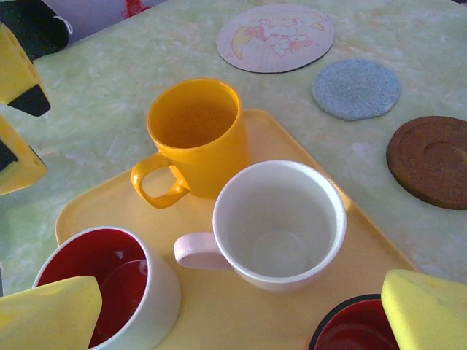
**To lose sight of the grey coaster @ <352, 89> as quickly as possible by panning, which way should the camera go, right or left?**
left

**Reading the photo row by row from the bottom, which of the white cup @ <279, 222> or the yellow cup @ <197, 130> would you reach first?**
the white cup

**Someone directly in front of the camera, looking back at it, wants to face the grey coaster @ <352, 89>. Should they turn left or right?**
left

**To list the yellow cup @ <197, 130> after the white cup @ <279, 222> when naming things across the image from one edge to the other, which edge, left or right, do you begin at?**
right

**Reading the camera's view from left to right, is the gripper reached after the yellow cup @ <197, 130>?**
yes

